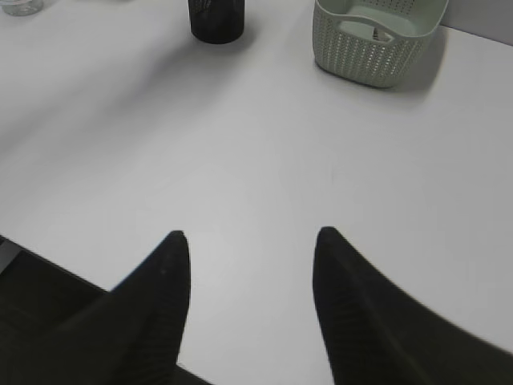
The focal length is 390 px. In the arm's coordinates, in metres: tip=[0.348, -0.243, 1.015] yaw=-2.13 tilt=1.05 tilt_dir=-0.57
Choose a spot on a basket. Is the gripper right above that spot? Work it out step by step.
Basket: at (364, 57)
Going straight down, the gripper lands at: (249, 383)
Error right in the image ≈ 0.142 m
Error up in the image ≈ 0.344 m
Image right, in the arm's axes = (cos(yaw), sin(yaw)) = (cos(-2.13), sin(-2.13)) = (-0.531, -0.848)
Image up, in the arm's axes = (-sin(yaw), cos(yaw)) = (0.848, -0.531)
Move = error right × image right + error up × image up = 0.142 × (-0.531, -0.848) + 0.344 × (0.848, -0.531) = (0.216, -0.303) m
New position = tip + move = (0.348, -0.243) + (0.216, -0.303) = (0.564, -0.546) m
Distance to move = √(0.216² + (-0.303)²) = 0.372 m
Lined up (within 0.02 m)? 0.372 ≥ 0.02, so no
